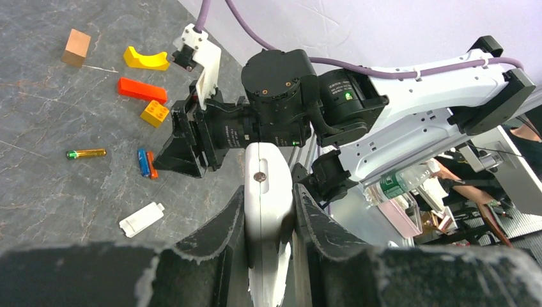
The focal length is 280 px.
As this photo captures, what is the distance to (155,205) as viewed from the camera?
0.38 m

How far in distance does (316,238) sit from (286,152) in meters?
0.62

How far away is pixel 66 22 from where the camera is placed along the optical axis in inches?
17.01

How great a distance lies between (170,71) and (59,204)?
1.084 feet

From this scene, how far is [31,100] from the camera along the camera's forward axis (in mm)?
340

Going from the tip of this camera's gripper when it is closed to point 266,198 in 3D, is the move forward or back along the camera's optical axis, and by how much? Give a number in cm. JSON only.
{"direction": "back", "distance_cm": 4.3}

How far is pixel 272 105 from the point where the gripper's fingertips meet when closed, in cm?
12.6

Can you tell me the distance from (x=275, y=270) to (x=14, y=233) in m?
0.30

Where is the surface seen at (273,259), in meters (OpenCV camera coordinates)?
(-0.001, 0.040, 0.105)

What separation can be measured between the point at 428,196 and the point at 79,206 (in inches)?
55.82

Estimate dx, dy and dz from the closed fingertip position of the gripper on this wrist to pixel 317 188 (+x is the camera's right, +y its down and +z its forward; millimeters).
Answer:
(87, 52, 414)

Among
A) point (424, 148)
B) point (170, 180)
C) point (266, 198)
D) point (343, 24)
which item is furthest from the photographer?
point (424, 148)

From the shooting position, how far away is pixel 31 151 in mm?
313

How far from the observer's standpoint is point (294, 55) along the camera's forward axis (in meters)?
0.26

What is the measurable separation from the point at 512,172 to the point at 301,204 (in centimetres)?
107.6

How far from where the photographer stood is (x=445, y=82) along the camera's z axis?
13.15 inches

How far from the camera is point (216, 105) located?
1.030 feet

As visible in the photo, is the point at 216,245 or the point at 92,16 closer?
the point at 216,245

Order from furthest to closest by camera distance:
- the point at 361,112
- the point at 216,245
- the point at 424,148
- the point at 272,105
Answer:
the point at 424,148, the point at 361,112, the point at 272,105, the point at 216,245

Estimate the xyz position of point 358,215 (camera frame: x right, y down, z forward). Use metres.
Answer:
(0.237, 0.175, 0.791)

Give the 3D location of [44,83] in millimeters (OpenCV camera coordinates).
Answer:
(-305, -94, 361)

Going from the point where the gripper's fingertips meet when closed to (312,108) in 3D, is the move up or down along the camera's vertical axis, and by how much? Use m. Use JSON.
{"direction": "up", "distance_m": 0.066}

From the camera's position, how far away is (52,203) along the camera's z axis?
0.990 ft

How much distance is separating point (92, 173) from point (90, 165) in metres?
0.01

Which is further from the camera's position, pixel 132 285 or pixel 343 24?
pixel 343 24

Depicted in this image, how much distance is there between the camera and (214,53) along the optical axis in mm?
294

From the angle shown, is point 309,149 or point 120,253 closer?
point 120,253
